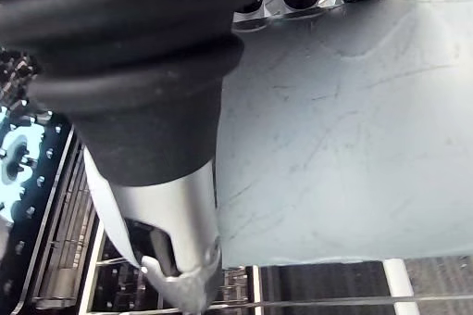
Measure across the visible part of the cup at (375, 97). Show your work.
Physical span ≈ 8.1 cm
Edge pixels: (371, 1), (383, 260)
Apparent span = √((383 - 371)² + (260 - 1)²) = 259 px
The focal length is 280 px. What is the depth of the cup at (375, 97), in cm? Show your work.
Distance = focal length × physical span / apparent span = 280 × 8.1 / 259 = 8.8 cm
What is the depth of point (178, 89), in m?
0.051
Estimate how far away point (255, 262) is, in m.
0.087
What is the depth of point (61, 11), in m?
0.043
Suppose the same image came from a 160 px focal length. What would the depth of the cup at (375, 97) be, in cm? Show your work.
Distance = focal length × physical span / apparent span = 160 × 8.1 / 259 = 5.0 cm
